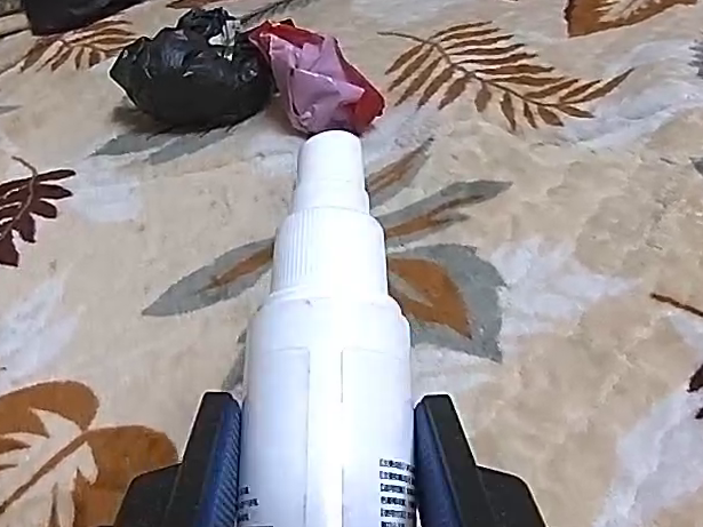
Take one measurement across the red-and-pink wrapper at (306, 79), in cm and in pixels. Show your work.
Actual size ≈ 4.1 cm
Endpoints: (276, 95), (346, 60)
Size in pixels = √((346 − 276)² + (95 − 60)²) = 78 px
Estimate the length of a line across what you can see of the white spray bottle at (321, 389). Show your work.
Actual size ≈ 2.8 cm
Endpoints: (243, 385), (414, 394)
Size in pixels = √((414 − 243)² + (394 − 385)²) = 171 px
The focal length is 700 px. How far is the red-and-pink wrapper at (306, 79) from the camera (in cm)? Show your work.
Distance from the camera = focal length × actual size / size in pixels = 700 × 4.1 / 78 = 36.8 cm
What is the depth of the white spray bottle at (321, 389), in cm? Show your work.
Distance from the camera = focal length × actual size / size in pixels = 700 × 2.8 / 171 = 11.5 cm
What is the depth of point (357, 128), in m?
0.385
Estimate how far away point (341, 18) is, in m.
0.537
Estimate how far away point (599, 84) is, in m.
0.400
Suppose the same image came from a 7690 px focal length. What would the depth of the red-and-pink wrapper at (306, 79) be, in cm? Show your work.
Distance from the camera = focal length × actual size / size in pixels = 7690 × 4.1 / 78 = 404.2 cm
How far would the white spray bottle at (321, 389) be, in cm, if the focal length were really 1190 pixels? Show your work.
Distance from the camera = focal length × actual size / size in pixels = 1190 × 2.8 / 171 = 19.5 cm
